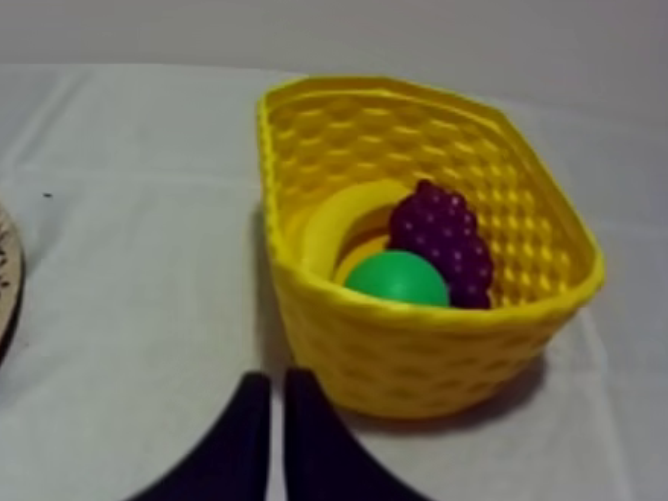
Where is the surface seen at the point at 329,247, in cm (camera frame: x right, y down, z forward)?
(-0.3, -0.2, 37.9)

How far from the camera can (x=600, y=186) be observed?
54.3 cm

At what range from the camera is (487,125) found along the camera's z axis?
1.335 ft

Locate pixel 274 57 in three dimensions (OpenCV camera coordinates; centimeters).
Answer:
(-6.3, -21.1, 62.0)

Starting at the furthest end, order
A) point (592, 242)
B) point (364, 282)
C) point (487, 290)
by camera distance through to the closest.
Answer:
1. point (487, 290)
2. point (364, 282)
3. point (592, 242)

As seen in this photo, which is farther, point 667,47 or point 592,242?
point 667,47

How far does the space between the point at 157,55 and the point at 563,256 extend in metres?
0.483

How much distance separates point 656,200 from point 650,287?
152 mm

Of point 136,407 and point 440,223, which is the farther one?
point 440,223

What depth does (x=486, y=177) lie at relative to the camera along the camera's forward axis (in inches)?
16.41

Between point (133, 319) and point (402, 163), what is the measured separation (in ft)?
0.739

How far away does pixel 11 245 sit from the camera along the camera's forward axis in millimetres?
361

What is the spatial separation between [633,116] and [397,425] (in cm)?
56.3

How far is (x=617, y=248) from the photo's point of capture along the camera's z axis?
469 millimetres

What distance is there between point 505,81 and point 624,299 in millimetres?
323

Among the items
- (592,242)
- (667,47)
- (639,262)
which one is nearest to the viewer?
(592,242)

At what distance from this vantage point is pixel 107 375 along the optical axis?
0.314 meters

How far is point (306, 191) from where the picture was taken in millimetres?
429

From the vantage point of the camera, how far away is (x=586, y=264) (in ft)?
0.972

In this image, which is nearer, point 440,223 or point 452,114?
point 440,223

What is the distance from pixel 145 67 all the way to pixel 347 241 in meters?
0.349

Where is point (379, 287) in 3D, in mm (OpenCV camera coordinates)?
(25, 20, 326)

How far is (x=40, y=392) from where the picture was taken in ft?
0.978
